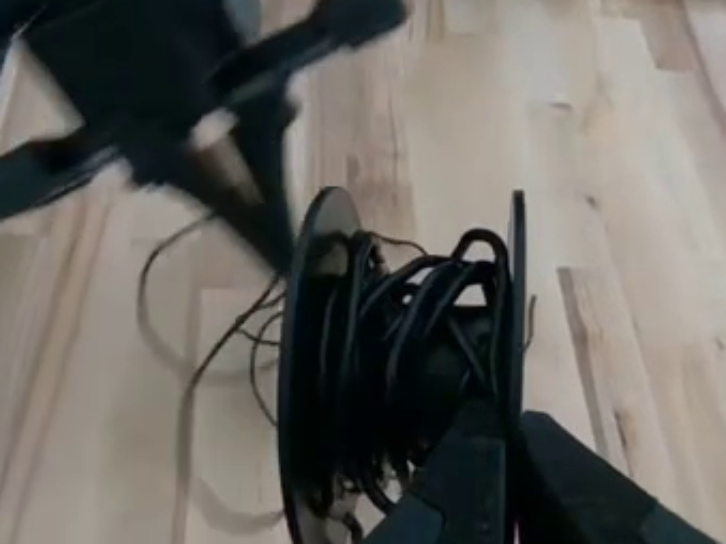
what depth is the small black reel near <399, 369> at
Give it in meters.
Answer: Around 0.122 m.
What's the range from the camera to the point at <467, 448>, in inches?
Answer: Around 3.4 in.
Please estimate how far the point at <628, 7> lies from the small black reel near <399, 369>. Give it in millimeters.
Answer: Around 602 mm.
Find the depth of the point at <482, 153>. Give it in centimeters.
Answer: Around 49.8 cm.
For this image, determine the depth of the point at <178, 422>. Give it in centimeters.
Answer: Around 37.1 cm.
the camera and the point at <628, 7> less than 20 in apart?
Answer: No.
